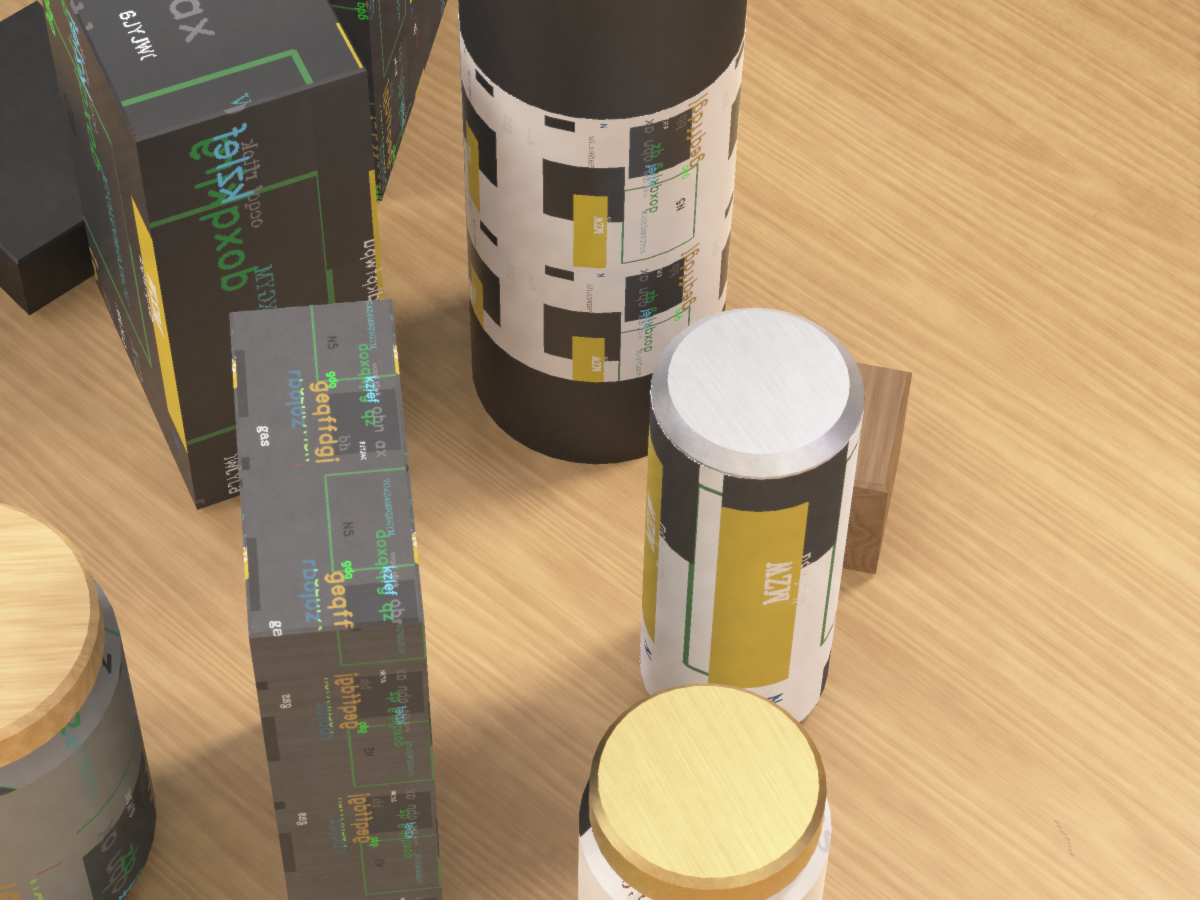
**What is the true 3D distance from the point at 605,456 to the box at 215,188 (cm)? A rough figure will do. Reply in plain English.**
It's about 17 centimetres.

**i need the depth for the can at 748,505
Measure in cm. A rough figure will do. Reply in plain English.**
Maybe 74 centimetres.

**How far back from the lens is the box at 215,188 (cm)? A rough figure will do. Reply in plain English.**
It's roughly 78 centimetres from the lens.

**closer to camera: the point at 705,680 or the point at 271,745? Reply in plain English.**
The point at 271,745.

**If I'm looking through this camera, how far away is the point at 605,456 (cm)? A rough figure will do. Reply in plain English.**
Maybe 89 centimetres.

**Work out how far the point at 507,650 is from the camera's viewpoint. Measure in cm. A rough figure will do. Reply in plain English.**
85 centimetres or so.

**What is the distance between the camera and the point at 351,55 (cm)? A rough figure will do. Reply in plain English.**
Estimated at 77 centimetres.

